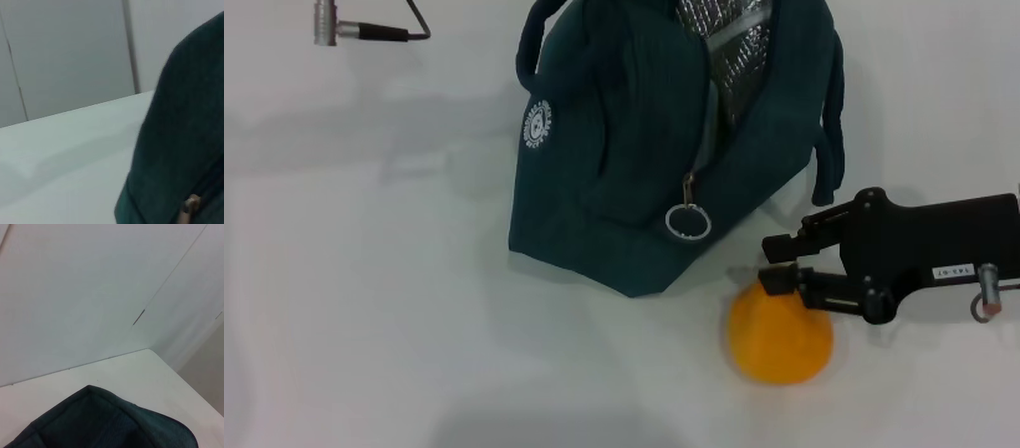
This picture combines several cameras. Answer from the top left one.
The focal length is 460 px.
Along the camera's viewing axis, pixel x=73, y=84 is 1.5 m out.
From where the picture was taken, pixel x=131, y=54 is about 1.5 m away.
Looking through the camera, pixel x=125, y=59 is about 1.5 m away.
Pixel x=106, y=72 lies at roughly 1.5 m from the camera.
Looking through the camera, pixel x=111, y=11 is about 1.4 m away.
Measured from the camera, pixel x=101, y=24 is 1.4 m away.
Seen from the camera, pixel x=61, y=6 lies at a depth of 1.4 m.
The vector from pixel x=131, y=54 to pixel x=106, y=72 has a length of 0.1 m.
